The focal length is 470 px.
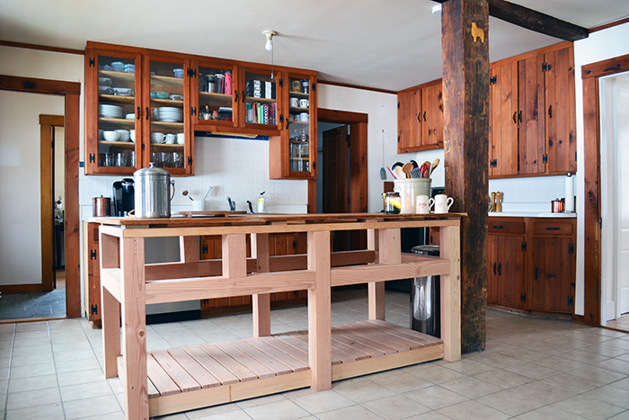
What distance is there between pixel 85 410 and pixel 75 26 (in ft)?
10.2

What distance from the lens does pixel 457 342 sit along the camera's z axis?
296 cm

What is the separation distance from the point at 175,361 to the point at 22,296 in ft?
13.3

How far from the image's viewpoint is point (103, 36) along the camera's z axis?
13.6 ft

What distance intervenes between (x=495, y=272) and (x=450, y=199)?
179 centimetres

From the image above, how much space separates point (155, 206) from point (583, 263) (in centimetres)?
358

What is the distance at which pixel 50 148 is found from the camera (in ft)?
20.0

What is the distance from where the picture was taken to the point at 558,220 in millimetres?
4148

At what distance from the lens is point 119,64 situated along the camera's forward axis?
4410mm

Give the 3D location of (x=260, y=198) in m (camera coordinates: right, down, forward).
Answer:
(-0.62, -0.13, 5.36)

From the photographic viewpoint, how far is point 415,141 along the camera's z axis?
600 cm

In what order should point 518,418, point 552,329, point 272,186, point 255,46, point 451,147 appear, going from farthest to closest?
point 272,186 → point 255,46 → point 552,329 → point 451,147 → point 518,418

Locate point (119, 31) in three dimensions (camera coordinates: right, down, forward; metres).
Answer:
(-1.66, -1.53, 4.03)

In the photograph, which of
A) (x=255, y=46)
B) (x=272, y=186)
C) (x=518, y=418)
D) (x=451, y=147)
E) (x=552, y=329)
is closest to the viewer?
(x=518, y=418)

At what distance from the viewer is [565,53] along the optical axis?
427 centimetres

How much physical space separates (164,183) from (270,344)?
1.23 m

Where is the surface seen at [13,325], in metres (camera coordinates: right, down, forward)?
(-2.61, 1.00, 4.09)

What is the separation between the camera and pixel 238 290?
2.22 metres

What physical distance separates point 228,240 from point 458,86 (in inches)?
74.7

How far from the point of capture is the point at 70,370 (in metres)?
2.85

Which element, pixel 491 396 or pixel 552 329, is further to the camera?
pixel 552 329

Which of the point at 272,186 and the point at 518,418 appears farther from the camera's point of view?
the point at 272,186
